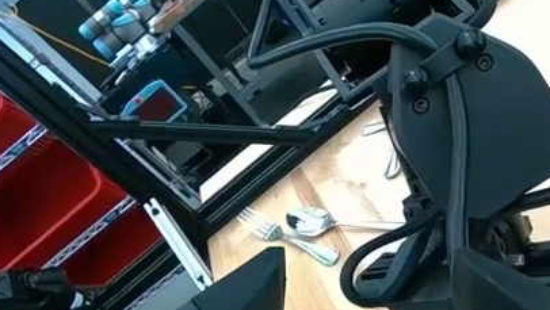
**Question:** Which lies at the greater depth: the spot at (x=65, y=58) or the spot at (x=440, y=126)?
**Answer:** The spot at (x=65, y=58)

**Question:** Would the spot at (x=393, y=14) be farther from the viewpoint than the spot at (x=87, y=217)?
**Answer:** No

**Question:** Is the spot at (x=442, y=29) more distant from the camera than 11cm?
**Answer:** Yes

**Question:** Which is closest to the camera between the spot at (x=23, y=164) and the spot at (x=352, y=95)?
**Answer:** The spot at (x=352, y=95)

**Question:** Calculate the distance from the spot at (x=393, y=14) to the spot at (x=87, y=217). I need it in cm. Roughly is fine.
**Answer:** About 156cm

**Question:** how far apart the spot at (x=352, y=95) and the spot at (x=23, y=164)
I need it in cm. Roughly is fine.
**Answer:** About 156cm

